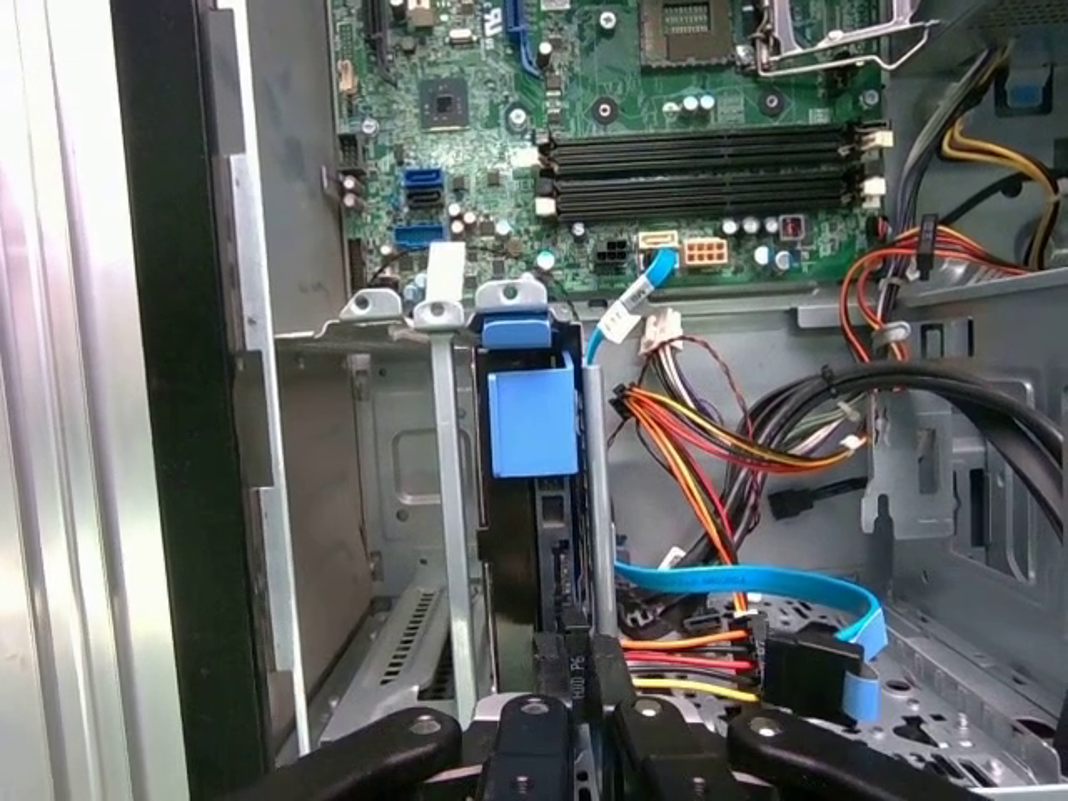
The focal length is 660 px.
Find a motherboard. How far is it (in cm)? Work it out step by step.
Position in the image: (573, 137)
Endpoints: (341, 149), (878, 149)
Apparent size = 878 - 341 = 537 px
Real size: about 23.2 cm
Distance = focal length * real size / apparent size = 660 * 23.2 / 537 = 28.5 cm
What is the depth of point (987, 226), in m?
0.304
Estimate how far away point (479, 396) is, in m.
0.165
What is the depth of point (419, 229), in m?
0.291
